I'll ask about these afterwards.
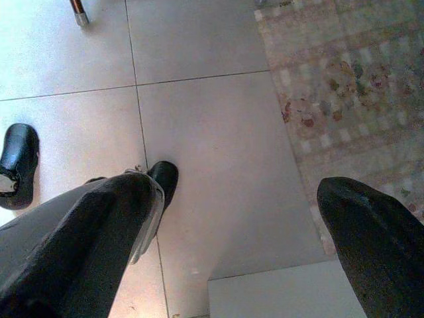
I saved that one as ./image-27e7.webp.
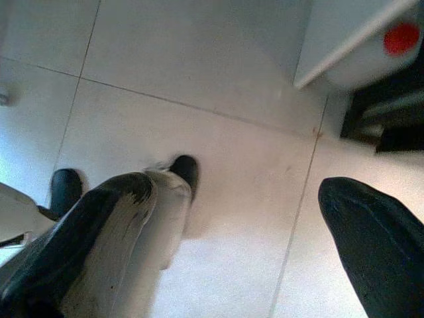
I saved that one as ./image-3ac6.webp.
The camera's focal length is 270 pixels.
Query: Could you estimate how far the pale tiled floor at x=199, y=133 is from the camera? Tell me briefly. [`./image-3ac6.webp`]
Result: It's about 66.1 centimeters away.
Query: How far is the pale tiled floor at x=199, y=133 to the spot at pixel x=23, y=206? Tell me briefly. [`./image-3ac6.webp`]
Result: Somewhere around 39.0 centimeters.
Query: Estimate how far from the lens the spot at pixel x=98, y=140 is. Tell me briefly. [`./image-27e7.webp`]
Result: I'd say 64.0 centimeters.
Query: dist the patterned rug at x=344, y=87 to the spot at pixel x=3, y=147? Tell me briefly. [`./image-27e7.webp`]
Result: The distance is about 85.3 centimeters.
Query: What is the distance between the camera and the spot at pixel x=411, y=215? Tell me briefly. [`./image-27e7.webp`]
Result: Around 6.9 centimeters.
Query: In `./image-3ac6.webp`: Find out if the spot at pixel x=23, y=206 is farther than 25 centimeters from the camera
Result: Yes.
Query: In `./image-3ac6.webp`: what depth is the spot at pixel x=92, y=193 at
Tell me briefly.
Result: Roughly 7.6 centimeters.
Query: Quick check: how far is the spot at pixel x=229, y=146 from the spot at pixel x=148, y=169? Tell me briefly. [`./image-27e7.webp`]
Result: My estimate is 20.6 centimeters.
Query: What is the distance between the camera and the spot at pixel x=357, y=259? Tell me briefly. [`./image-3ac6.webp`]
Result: The camera is 8.0 centimeters from the spot at pixel x=357, y=259.
